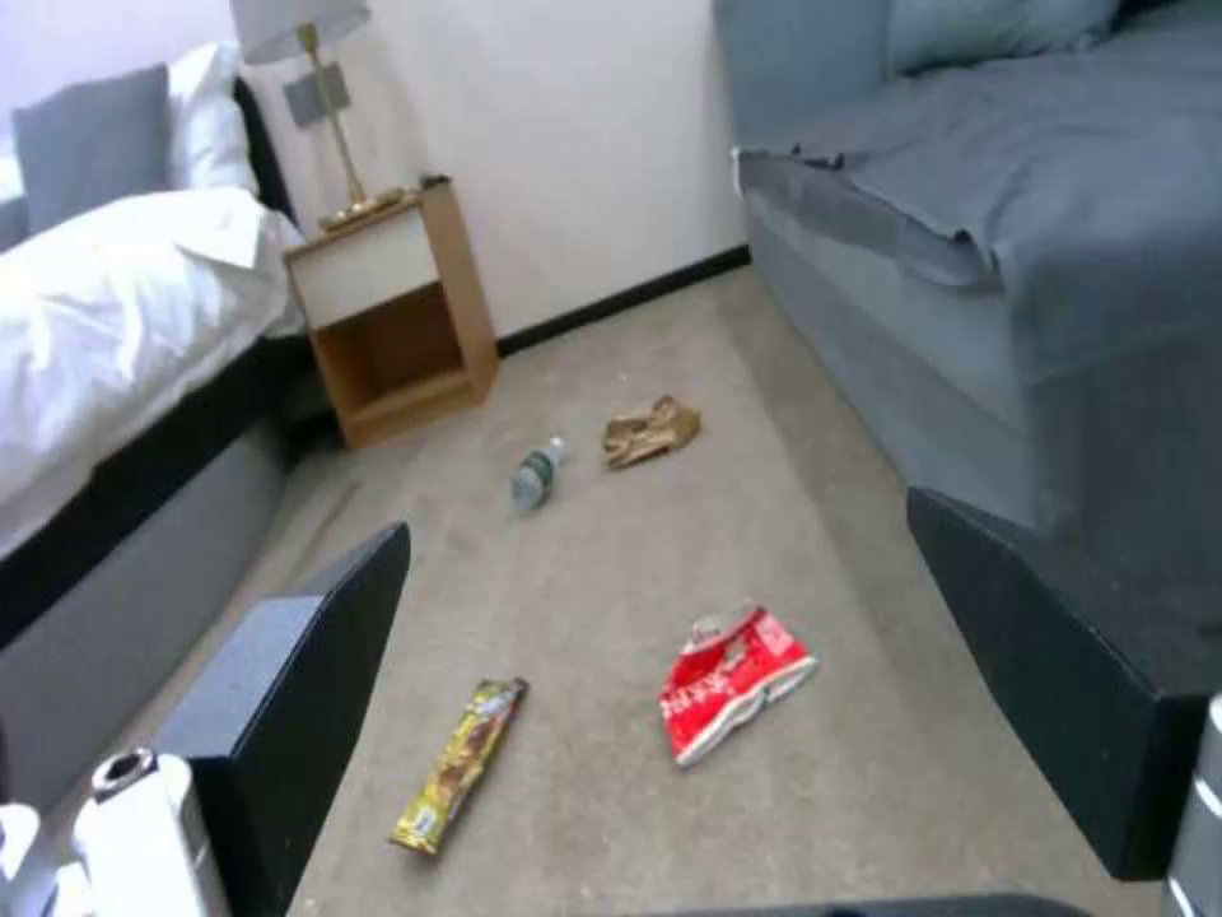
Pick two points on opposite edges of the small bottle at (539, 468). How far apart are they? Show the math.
True span ~ 15.0 cm
Edge pixels: (518, 511), (556, 436)
Span in the image = sqrt((556 - 518)**2 + (511 - 436)**2) = 84 px
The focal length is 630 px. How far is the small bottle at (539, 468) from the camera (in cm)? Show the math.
Distance from the camera = focal length * true span / span in the image = 630 * 15.0 / 84 = 112.5 cm
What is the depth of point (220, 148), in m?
1.673
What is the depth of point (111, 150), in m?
1.483
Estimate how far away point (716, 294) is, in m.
1.793
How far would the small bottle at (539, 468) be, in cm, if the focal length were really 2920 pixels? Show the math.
Distance from the camera = focal length * true span / span in the image = 2920 * 15.0 / 84 = 521.4 cm
